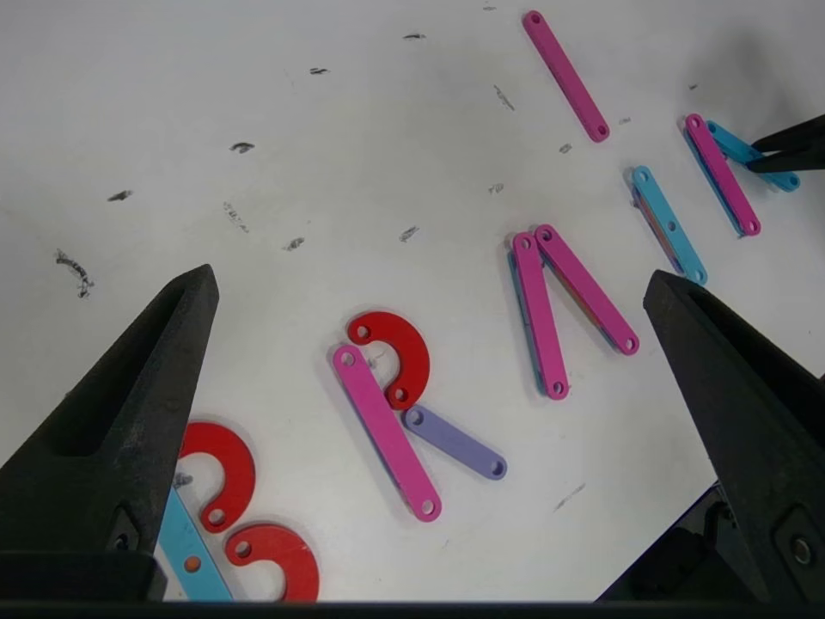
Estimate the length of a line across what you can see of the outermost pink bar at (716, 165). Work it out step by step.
Physical size ≈ 13.0 cm
Edges: (690, 115), (754, 235)
Size in the image = √((754 − 690)² + (235 − 115)²) = 136 px
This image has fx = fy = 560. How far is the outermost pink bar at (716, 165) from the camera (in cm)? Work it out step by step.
Distance from the camera = focal length × physical size ÷ size in the image = 560 × 13.0 ÷ 136 = 53.5 cm
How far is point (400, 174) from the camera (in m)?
0.42
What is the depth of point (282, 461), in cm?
35.5
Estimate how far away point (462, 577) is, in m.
0.38
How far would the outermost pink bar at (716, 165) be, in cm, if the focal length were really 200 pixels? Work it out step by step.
Distance from the camera = focal length × physical size ÷ size in the image = 200 × 13.0 ÷ 136 = 19.1 cm
